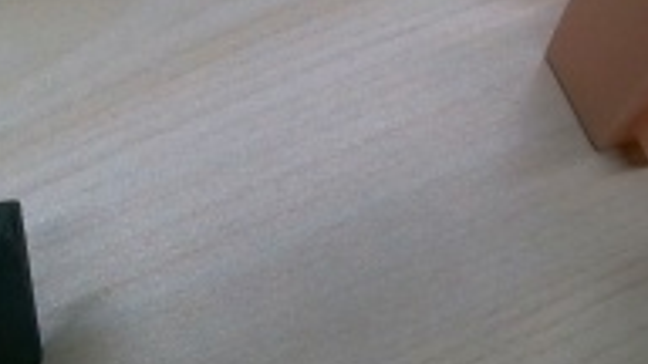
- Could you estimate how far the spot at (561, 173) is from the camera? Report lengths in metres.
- 0.110 metres
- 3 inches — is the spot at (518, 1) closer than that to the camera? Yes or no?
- No
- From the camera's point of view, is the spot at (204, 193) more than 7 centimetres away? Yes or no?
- Yes
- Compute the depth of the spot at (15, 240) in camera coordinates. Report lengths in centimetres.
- 8.2 centimetres
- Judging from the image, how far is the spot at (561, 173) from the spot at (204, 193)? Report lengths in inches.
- 2.1 inches
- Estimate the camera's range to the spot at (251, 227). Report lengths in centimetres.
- 10.6 centimetres
